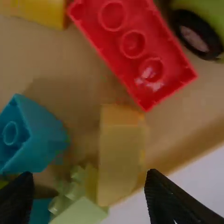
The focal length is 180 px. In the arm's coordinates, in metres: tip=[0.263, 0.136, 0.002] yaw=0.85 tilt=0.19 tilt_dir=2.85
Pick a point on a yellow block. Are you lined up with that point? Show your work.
Yellow block: at (120, 152)
Spot straight below the gripper: (93, 153)
Error right in the image ≈ 0.015 m
Error up in the image ≈ 0.017 m
Image right, in the arm's axes = (cos(yaw), sin(yaw)) = (cos(0.85), sin(0.85)) = (0.660, 0.751)
Image up, in the arm's axes = (-sin(yaw), cos(yaw)) = (-0.751, 0.660)
Move = error right * image right + error up * image up = 0.015 * (0.660, 0.751) + 0.017 * (-0.751, 0.660) = (-0.003, 0.022) m
Target = tip + move = (0.263, 0.136) + (-0.003, 0.022) = (0.260, 0.158) m
Distance to move = sqrt((-0.003)^2 + 0.022^2) = 0.022 m
Lined up (within 0.02 m)? 0.022 >= 0.02, so no
